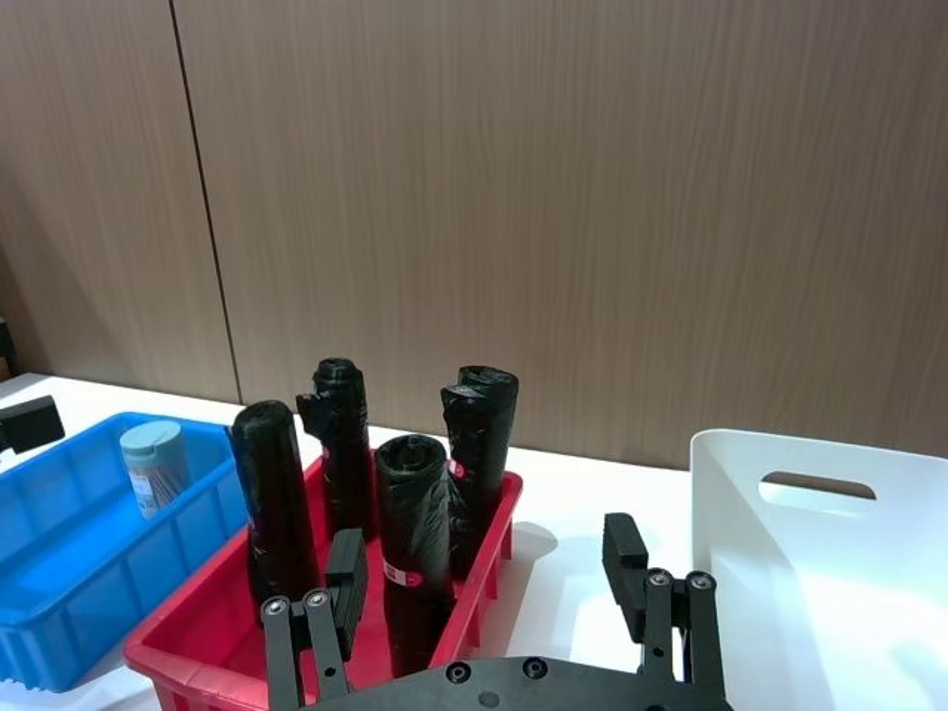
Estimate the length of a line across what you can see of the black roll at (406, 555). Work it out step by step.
True size ≈ 3.7 cm
Endpoints: (384, 557), (447, 553)
Size in the image = √((447 − 384)² + (557 − 553)²) = 63 px
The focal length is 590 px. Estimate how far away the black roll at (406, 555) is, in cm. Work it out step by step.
Depth = focal length × true size / size in the image = 590 × 3.7 / 63 = 34.7 cm
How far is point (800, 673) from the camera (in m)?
0.387
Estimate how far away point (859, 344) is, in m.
0.525
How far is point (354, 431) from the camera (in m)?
0.466
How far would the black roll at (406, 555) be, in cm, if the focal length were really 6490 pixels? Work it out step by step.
Depth = focal length × true size / size in the image = 6490 × 3.7 / 63 = 381.2 cm
